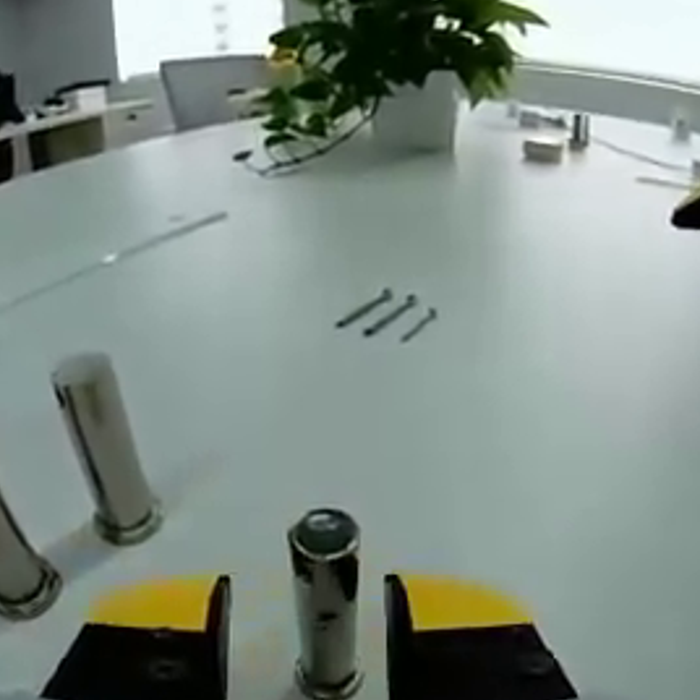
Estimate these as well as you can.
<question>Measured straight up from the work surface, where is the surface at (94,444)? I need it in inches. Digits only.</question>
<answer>1.7</answer>
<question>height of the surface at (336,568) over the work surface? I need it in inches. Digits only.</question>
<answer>2.4</answer>
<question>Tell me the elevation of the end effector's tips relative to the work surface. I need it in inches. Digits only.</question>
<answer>1.6</answer>
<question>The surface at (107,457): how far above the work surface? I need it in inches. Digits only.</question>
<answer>1.5</answer>
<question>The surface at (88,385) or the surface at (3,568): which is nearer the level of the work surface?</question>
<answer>surface at (3,568)</answer>
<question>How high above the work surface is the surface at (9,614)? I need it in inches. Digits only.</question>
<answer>0.0</answer>
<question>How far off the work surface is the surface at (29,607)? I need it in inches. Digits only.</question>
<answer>0.0</answer>
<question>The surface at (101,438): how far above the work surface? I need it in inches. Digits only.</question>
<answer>1.8</answer>
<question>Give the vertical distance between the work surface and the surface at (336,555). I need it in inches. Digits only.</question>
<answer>2.5</answer>
